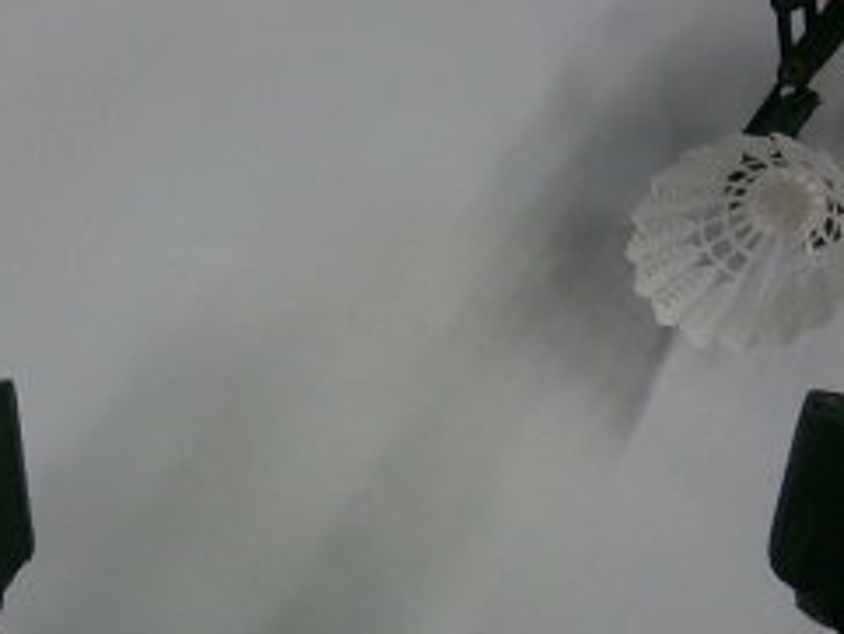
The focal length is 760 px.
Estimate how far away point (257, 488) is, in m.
0.256
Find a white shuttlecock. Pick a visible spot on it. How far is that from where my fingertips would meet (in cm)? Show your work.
Where the fingertips would meet: pixel (394, 436), depth ≈ 11.4 cm
White shuttlecock: pixel (747, 250), depth ≈ 23.9 cm
Ahead = object depth − fingertip depth = 23.9 − 11.4 = 12.5 cm
Right of the fingertips ≈ 12.3 cm
Down from the fingertips ≈ -5.0 cm
Straight-line distance = √(ahead² + right² + down²) = √(12.5² + 12.3² + (-5.0)²) = 18.2 cm
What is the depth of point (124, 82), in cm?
33.5
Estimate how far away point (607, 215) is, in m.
0.313
